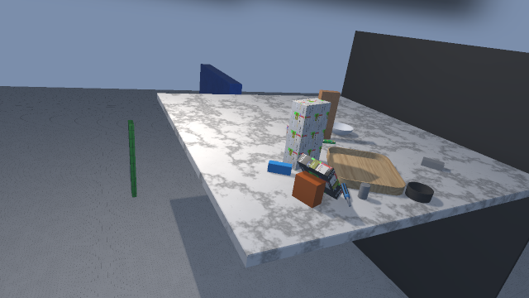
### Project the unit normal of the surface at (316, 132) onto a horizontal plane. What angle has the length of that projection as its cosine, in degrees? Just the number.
0

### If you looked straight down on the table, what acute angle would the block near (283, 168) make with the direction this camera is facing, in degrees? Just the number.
84

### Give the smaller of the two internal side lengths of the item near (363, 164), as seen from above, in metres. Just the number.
0.197

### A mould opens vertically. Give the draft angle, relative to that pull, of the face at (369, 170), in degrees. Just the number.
90

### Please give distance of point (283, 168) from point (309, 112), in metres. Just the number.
0.171

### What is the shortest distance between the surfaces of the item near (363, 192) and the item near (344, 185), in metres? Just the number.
0.025

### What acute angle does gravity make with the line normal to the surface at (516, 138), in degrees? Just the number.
90

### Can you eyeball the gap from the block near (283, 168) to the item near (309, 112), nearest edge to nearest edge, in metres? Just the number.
0.020

